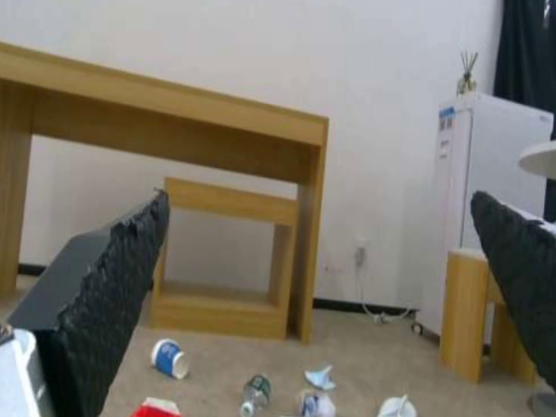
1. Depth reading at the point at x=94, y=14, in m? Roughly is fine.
2.1
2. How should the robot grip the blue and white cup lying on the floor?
It should grip the cup gently around its sides to avoid crushing it.
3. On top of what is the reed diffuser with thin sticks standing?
The white refrigerator-like cabinet
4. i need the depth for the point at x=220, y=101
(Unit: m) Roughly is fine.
1.6
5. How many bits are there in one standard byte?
Eight bits
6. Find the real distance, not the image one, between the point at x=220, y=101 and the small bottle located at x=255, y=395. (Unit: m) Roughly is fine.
1.0
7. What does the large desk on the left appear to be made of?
Wood or wood-effect board
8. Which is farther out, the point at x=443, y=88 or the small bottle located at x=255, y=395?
point at x=443, y=88
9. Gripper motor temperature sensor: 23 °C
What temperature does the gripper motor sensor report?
23 °C
